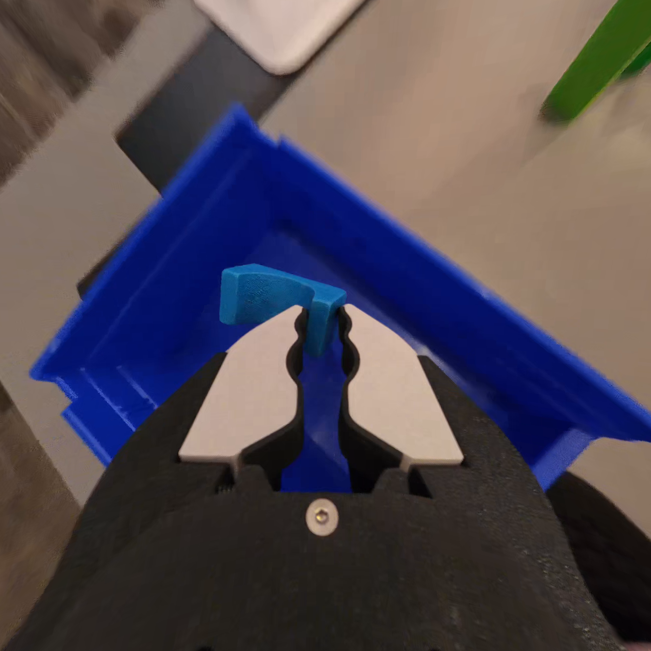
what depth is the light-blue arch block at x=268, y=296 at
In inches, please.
5.9
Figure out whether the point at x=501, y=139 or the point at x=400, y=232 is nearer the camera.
point at x=400, y=232
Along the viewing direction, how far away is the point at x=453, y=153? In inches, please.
9.5
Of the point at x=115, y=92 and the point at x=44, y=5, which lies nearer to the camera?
point at x=115, y=92
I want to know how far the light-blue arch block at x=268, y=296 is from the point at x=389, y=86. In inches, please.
9.7
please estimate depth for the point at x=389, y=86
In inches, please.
9.9
